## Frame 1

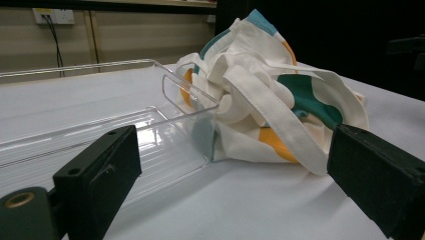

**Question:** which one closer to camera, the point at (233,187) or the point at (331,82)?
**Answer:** point at (233,187)

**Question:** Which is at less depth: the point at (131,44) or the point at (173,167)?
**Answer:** point at (173,167)

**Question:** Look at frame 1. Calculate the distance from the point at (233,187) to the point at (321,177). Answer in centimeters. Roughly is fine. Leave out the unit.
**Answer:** 11

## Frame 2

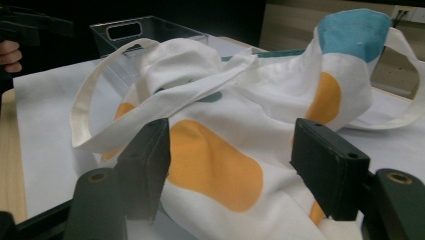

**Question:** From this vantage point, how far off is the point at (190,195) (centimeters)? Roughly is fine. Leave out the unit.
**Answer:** 15

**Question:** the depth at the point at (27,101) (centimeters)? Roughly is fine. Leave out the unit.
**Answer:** 38

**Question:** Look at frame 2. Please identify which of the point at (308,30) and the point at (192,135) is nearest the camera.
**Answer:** point at (192,135)

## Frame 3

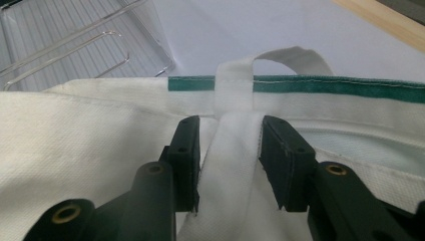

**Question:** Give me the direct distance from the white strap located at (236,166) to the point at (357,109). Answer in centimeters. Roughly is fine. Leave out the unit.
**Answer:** 6

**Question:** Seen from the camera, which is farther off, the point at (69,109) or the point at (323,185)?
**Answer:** point at (69,109)

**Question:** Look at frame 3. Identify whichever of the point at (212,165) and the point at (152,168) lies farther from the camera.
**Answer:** point at (212,165)

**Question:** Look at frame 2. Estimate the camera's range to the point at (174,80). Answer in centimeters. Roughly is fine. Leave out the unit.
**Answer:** 26

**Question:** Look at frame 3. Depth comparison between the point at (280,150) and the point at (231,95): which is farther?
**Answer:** point at (231,95)

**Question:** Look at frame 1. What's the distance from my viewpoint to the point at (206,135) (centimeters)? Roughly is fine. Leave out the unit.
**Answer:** 23

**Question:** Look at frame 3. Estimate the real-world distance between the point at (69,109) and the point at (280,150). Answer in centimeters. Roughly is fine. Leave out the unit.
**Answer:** 10

